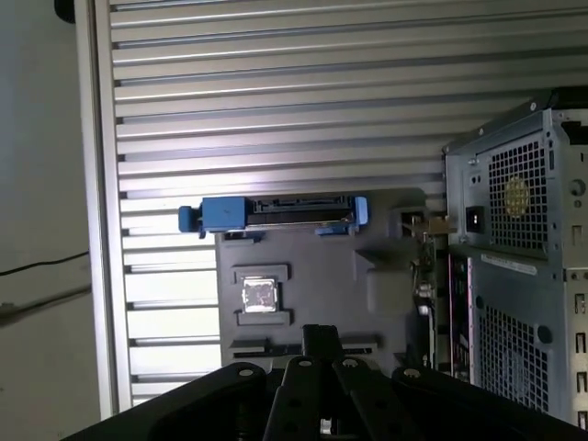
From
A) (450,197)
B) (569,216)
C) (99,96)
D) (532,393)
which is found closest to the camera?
(569,216)

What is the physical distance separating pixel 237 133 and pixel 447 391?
329mm

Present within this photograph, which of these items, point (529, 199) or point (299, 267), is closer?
point (529, 199)

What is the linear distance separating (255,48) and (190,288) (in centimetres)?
26.0

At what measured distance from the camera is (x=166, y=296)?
0.38m

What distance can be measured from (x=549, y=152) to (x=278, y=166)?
23.6 centimetres

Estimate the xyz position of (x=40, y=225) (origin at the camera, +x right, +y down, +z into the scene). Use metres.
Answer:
(-0.861, 0.003, 1.219)

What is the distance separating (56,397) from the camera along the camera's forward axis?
121.3 cm

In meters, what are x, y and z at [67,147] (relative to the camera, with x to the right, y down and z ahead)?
(-0.768, -0.261, 1.215)

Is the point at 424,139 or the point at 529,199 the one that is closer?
the point at 529,199

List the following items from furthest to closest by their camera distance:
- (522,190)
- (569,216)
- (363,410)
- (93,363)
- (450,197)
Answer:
(93,363) > (450,197) > (522,190) > (569,216) > (363,410)

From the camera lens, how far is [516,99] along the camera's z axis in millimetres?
365

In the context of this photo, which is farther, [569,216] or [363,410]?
[569,216]

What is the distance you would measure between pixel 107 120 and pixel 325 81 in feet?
0.77

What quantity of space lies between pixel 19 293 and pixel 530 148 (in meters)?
1.49

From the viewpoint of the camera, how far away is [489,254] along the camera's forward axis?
0.939ft

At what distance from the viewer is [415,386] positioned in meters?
0.10

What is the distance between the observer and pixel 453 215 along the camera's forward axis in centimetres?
36.4

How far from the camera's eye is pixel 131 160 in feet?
1.26

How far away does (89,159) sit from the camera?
38.2 centimetres

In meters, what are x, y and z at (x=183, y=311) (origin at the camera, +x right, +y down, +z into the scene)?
(-0.118, 0.092, 0.383)

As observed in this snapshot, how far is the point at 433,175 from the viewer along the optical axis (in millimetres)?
370

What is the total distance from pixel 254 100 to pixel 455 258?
25.4 centimetres
